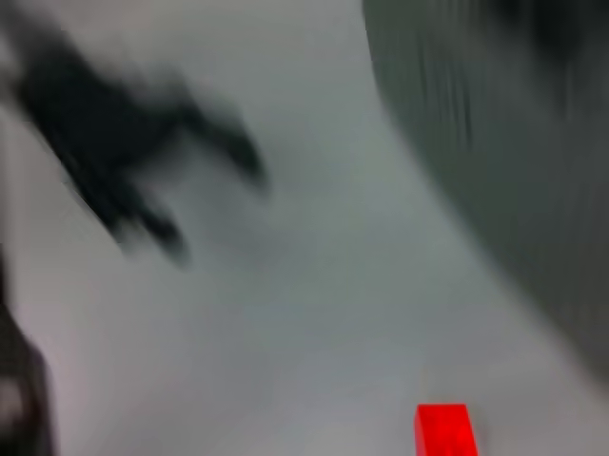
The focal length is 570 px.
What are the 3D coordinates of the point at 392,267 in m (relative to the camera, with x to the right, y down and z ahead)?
(0.058, 0.027, 0.410)

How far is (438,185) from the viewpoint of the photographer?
16.82 inches

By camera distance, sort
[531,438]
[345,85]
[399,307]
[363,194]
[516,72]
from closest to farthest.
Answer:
[516,72]
[531,438]
[399,307]
[363,194]
[345,85]

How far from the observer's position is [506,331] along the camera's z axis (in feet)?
1.202

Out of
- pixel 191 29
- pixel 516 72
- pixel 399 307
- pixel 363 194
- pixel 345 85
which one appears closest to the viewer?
pixel 516 72

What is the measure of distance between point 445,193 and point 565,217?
0.145 metres

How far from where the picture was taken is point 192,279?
1.466 feet

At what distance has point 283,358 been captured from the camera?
1.287ft

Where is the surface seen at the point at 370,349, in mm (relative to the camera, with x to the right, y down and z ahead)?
(40, 79, 381)

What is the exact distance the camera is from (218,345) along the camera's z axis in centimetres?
41.0

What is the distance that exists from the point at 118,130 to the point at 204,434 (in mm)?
202

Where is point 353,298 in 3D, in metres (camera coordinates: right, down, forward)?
(0.030, 0.049, 0.404)

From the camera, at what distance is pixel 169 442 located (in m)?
0.380

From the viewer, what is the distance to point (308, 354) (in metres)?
0.389

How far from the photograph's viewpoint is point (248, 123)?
0.525 meters

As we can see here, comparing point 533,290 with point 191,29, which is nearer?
point 533,290

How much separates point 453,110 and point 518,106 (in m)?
0.070

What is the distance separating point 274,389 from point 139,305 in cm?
13.5

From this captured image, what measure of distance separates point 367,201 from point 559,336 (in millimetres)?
166

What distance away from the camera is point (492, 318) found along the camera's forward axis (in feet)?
1.224

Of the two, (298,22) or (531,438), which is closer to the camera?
(531,438)

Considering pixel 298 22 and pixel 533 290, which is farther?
pixel 298 22

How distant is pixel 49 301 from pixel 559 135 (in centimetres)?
40.0
